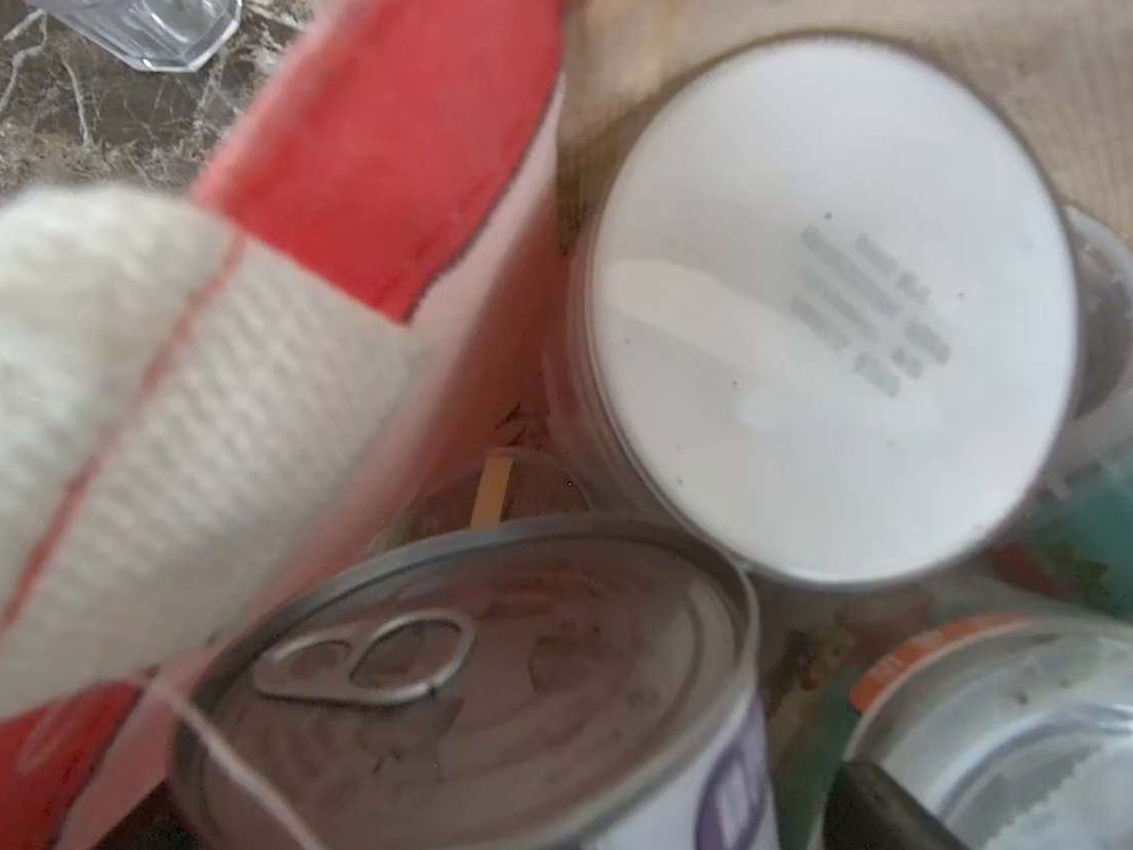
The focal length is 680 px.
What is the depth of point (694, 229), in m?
0.107
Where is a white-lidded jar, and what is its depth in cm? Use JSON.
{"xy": [810, 374], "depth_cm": 10.8}
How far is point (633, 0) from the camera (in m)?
0.075
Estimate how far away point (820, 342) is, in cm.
10.8
